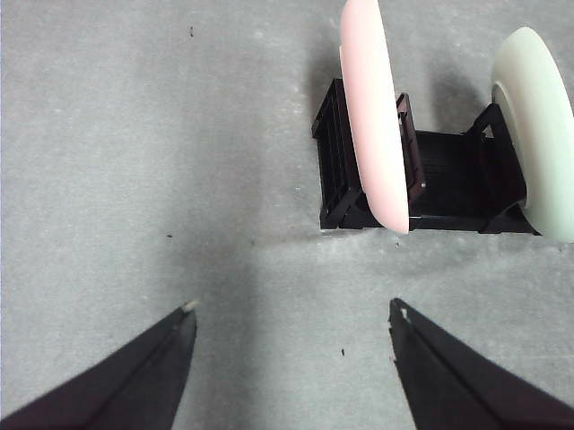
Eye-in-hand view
what is distance of the surface at (511, 163) to the camera
A: 0.38 m
B: 0.19 m
C: 1.42 m
D: 0.73 m

A: 0.38 m

what is distance of the surface at (169, 182) to the camera
A: 0.38 m
B: 0.54 m

A: 0.38 m

what is distance of the surface at (534, 333) to the camera
A: 0.20 m
B: 0.05 m
C: 0.10 m
D: 0.40 m

D: 0.40 m

what is distance of the surface at (444, 129) to the camera
A: 0.12 m
B: 0.49 m
C: 0.31 m
D: 0.20 m

B: 0.49 m

what is distance of the surface at (443, 258) to the camera
A: 0.21 m
B: 0.41 m

B: 0.41 m

what is distance of the surface at (45, 239) to the camera
A: 0.34 m
B: 0.04 m
C: 0.07 m
D: 0.16 m

A: 0.34 m

Tell me the distance between the surface at (258, 58) and the surface at (45, 239).
A: 0.30 m
B: 0.55 m

A: 0.30 m

